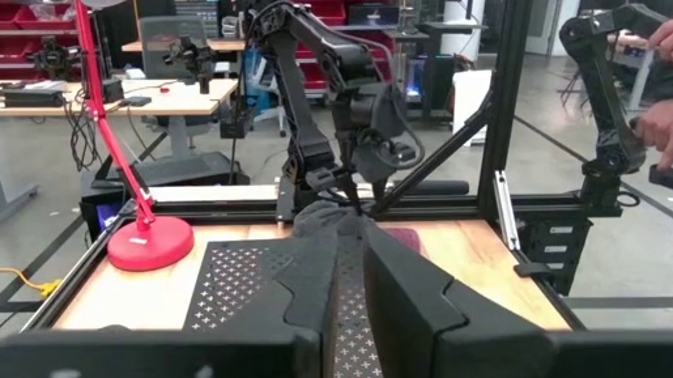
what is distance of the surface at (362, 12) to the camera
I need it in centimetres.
I'd say 371.8 cm.
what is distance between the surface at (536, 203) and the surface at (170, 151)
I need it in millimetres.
Around 2060 mm, point to point.
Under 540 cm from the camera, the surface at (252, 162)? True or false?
true
